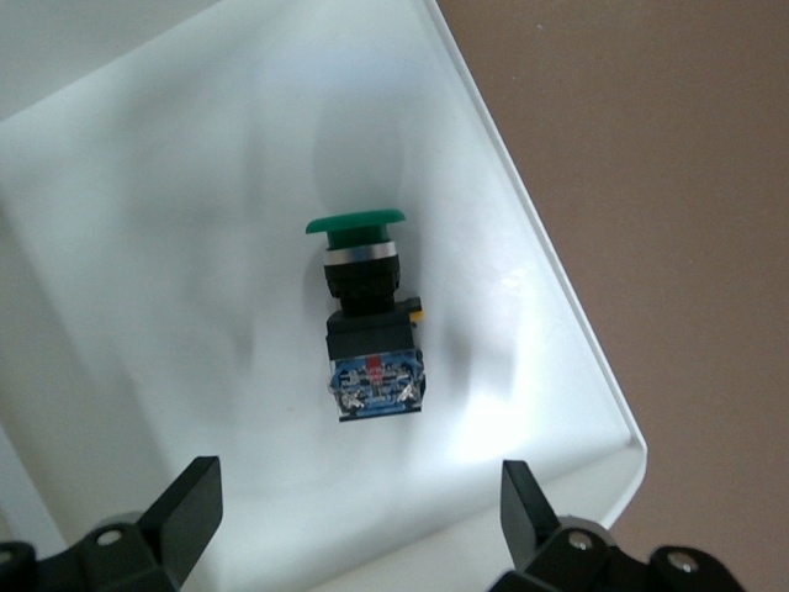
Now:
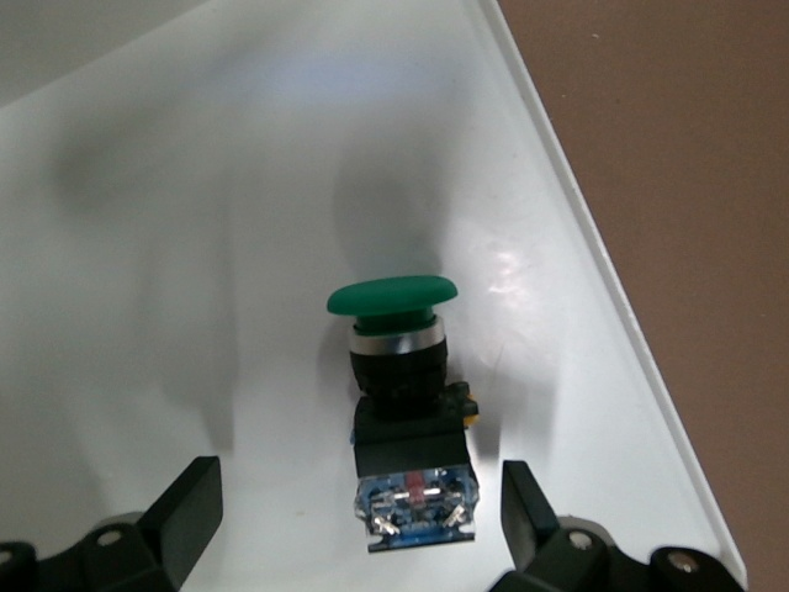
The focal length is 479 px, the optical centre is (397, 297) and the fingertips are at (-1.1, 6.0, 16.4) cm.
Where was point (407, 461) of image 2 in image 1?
[367, 346]
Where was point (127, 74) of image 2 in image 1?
[157, 60]
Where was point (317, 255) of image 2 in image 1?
[300, 199]
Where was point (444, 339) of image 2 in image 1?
[396, 255]
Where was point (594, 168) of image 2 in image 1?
[539, 134]
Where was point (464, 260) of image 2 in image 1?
[415, 202]
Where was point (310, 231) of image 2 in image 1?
[294, 179]
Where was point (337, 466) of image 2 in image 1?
[318, 369]
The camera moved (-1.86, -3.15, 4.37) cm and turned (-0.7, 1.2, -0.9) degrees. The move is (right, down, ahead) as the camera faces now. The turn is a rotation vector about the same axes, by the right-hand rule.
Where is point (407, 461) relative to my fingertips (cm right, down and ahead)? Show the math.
Match in image 1: (367, 346)
Lens distortion: small
Without the rotation = (367, 346) rotated by (0.7, -1.2, 0.9) degrees = (356, 340)
Parallax in y = 340 - 461 = -121 px
Pixels from centre = 340 - 297 = 43 px
Depth = (focal length × move down - pixels from centre × move ahead) / parallax = (479 × (-3.15) - 43 × 4.37) / (-121) = (-1508.85 - 187.91) / (-121) = -1696.76 / (-121) = 14.0 cm
Right of the camera = (x - centre x) × depth / focal length = (407 - 397) × 14.0 / 479 = 0.3 cm
Down from the camera = (y - centre y) × depth / focal length = (461 - 297) × 14.0 / 479 = 4.8 cm
From the fingertips = (right, down, depth) - fingertips = (0.3, 4.8, 14.0) - (-1.1, 6.0, 16.4) = (1.4, -1.2, -2.4) cm
Would closing now pinch that exact spot? maybe
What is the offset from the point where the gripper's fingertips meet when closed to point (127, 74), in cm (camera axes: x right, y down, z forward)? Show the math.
Match in image 1: (157, 60)
Lens distortion: small
Without the rotation = (157, 60) rotated by (0.7, -1.2, 0.9) degrees = (147, 46)
Parallax in y = 46 - 74 = -28 px
Pixels from centre = 46 - 297 = -251 px
Depth = (focal length × move down - pixels from centre × move ahead) / parallax = (479 × (-3.15) - (-251) × 4.37) / (-28) = (-1508.85 - (-1096.87)) / (-28) = -411.98 / (-28) = 14.7 cm
Right of the camera = (x - centre x) × depth / focal length = (127 - 397) × 14.7 / 479 = -8.3 cm
Down from the camera = (y - centre y) × depth / focal length = (74 - 297) × 14.7 / 479 = -6.8 cm
From the fingertips = (right, down, depth) - fingertips = (-8.3, -6.8, 14.7) - (-1.1, 6.0, 16.4) = (-7.2, -12.8, -1.7) cm
Would closing now pinch that exact spot? no
